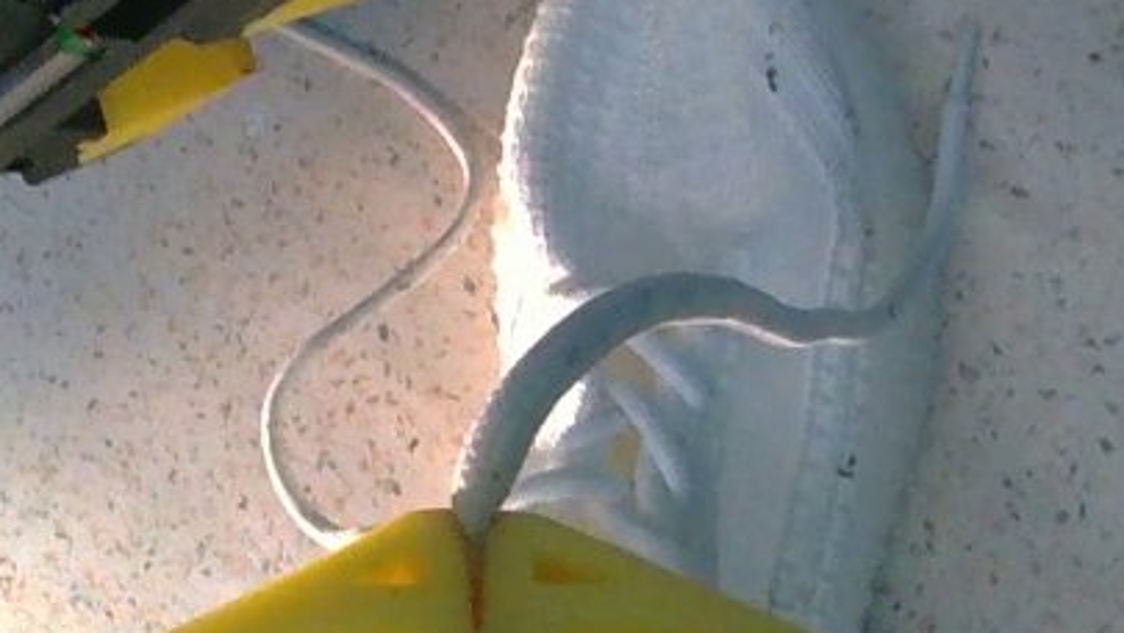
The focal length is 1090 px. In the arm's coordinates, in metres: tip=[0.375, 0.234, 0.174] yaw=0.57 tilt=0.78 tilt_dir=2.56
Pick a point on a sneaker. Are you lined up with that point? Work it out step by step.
Sneaker: at (703, 123)
Going straight down, the gripper lands at: (717, 494)
Offset right in the picture ≈ -0.002 m
Offset up in the picture ≈ 0.075 m
Picture right, in the arm's axes = (cos(yaw), sin(yaw)) = (cos(0.57), sin(0.57)) = (0.842, 0.540)
Picture up, in the arm's axes = (-sin(yaw), cos(yaw)) = (-0.540, 0.842)
Move = offset right × picture right + offset up × picture up = -0.002 × (0.842, 0.540) + 0.075 × (-0.540, 0.842) = (-0.042, 0.062) m
Target = tip + move = (0.375, 0.234) + (-0.042, 0.062) = (0.333, 0.296) m
Distance to move = √((-0.042)² + 0.062²) = 0.075 m
Lined up (within 0.02 m)? 0.075 ≥ 0.02, so no
